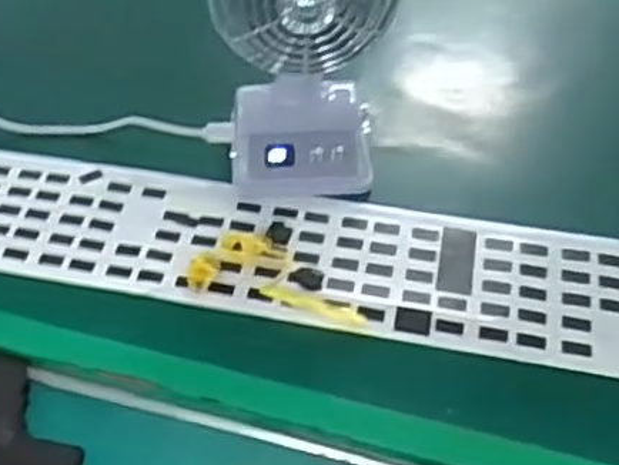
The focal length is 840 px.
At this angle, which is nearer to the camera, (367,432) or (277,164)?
(367,432)

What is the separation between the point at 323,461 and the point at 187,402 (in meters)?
0.07

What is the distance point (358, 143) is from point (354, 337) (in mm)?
121

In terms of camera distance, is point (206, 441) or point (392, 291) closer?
point (206, 441)

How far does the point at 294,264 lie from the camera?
45.4 cm

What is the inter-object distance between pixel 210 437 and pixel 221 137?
177 millimetres

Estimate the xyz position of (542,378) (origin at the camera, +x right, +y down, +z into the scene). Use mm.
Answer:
(113, 71, 420)

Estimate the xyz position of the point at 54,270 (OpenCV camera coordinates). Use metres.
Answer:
(-0.140, 0.021, 0.450)

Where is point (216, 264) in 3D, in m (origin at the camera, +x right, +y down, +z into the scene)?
(-0.051, 0.017, 0.451)

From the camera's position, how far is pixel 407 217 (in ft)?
1.58

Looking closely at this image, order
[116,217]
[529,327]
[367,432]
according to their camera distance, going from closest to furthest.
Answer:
[367,432]
[529,327]
[116,217]

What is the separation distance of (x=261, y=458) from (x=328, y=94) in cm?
21.4

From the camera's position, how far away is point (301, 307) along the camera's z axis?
42.9 cm

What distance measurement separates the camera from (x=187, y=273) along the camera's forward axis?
1.467ft

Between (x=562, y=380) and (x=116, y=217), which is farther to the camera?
(x=116, y=217)

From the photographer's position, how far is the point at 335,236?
1.541ft

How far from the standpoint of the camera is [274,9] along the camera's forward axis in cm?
39.6

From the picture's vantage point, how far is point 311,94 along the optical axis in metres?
0.49

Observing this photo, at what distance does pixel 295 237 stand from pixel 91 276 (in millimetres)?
114

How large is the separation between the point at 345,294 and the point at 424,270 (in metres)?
0.05

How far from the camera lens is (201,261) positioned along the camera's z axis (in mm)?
452

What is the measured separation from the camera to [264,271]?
449 mm

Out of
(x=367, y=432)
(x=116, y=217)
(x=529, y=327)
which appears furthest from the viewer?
(x=116, y=217)
